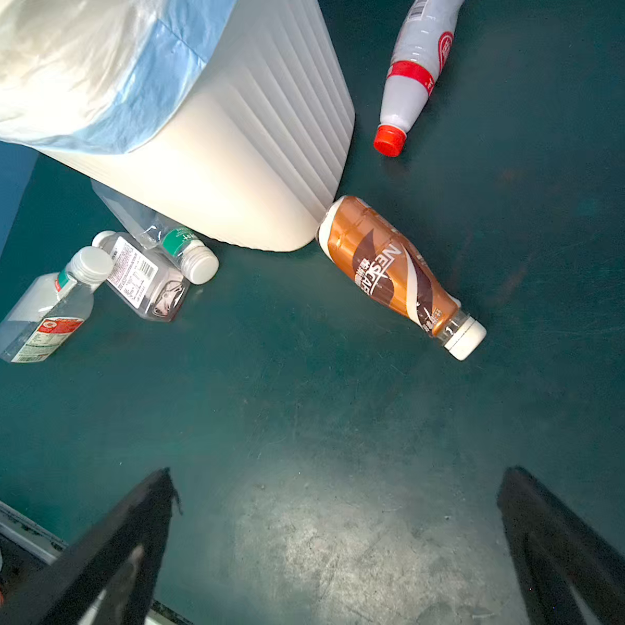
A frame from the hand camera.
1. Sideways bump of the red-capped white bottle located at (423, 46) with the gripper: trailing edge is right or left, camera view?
Left
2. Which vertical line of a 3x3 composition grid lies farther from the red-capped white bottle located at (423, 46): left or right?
Left
